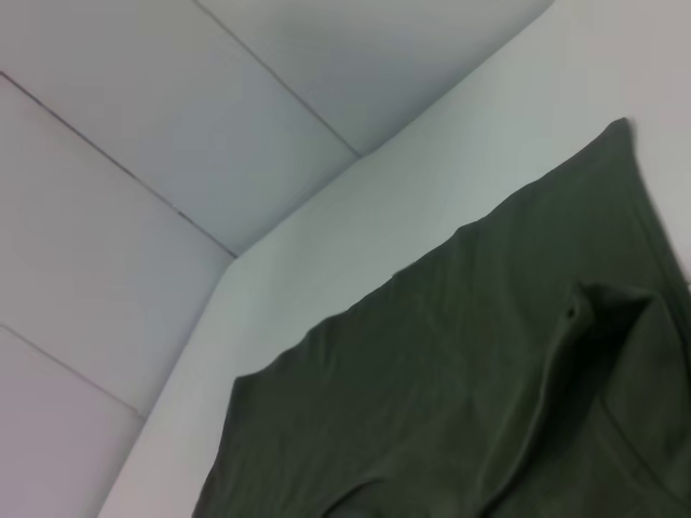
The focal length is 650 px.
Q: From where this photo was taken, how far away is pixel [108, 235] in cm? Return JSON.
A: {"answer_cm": 113.1}
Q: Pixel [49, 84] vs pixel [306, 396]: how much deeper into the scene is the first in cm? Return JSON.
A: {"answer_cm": 46.0}
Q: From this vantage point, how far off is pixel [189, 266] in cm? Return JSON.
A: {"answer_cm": 122.0}
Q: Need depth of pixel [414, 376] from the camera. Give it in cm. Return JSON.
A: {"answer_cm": 52.7}
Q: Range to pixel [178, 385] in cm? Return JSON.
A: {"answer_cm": 101.9}
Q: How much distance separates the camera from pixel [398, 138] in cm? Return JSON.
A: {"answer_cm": 100.5}
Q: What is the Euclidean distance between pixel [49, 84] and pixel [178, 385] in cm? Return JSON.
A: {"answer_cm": 55.3}
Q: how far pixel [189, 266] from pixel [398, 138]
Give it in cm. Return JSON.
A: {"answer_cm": 47.5}
